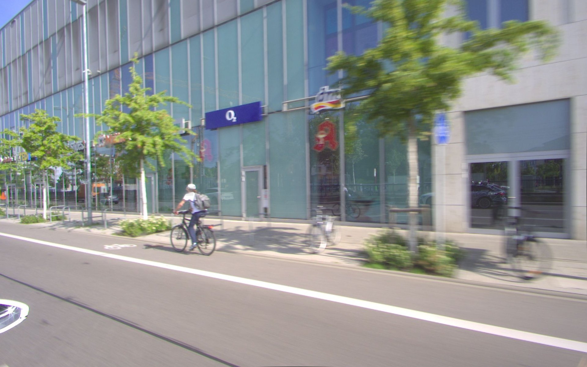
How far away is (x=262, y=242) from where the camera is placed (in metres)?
9.03

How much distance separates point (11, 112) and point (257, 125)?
31390 mm

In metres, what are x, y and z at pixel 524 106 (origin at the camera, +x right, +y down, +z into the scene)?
(6.38, -2.20, 8.32)

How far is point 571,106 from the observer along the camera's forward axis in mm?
7779

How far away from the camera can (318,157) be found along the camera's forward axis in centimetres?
6930

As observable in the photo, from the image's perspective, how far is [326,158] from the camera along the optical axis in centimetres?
6930

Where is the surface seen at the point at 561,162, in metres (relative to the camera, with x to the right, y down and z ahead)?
(7.00, -0.67, 7.85)

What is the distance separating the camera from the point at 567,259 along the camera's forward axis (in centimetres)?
617

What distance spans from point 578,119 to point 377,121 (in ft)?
16.5

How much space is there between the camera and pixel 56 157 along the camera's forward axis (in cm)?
1835

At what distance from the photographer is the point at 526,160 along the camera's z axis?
8.32 metres

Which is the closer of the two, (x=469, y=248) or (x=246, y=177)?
(x=469, y=248)

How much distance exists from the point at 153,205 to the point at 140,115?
8181mm

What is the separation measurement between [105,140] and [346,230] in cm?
1806

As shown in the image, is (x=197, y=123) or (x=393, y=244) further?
(x=197, y=123)

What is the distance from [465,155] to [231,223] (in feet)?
29.9

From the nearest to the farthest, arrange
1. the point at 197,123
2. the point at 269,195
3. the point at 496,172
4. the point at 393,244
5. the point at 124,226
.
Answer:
the point at 393,244 → the point at 496,172 → the point at 124,226 → the point at 269,195 → the point at 197,123

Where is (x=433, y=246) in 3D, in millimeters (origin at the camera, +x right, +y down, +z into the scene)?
(2912, 1150, 6247)

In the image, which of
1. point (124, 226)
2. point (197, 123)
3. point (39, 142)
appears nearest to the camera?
point (124, 226)

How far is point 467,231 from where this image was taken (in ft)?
29.8

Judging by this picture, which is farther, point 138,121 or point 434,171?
point 138,121

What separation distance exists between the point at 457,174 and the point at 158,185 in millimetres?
15305

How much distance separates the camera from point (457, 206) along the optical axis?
913cm
